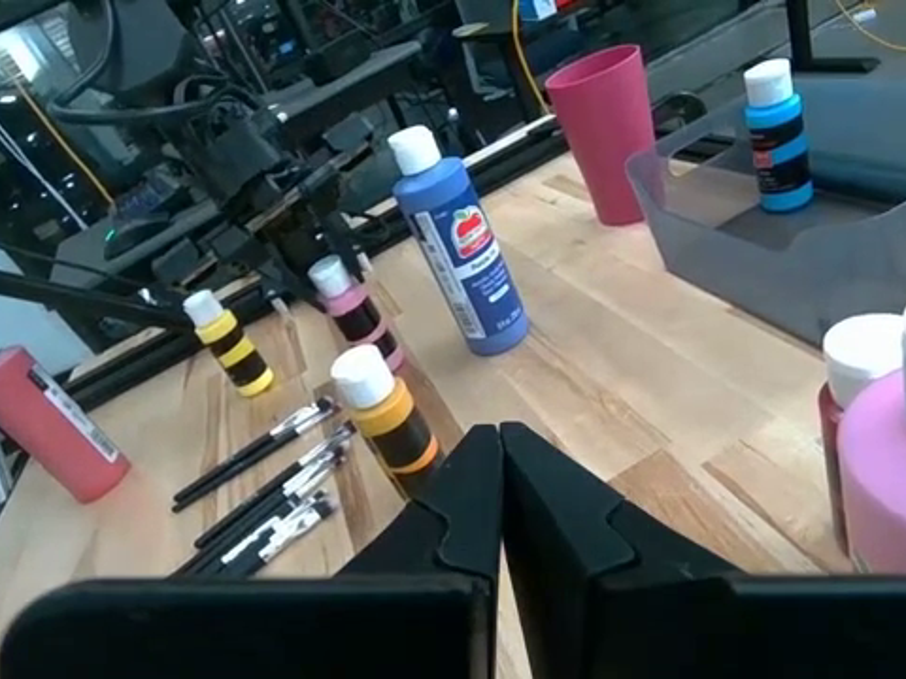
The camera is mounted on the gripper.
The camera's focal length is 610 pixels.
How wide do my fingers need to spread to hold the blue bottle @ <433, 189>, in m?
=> 0.045 m
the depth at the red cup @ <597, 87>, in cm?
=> 46.1 cm
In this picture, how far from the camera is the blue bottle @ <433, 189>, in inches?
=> 15.1 in
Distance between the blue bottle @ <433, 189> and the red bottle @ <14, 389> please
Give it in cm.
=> 35.5 cm
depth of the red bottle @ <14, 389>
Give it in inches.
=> 18.1 in
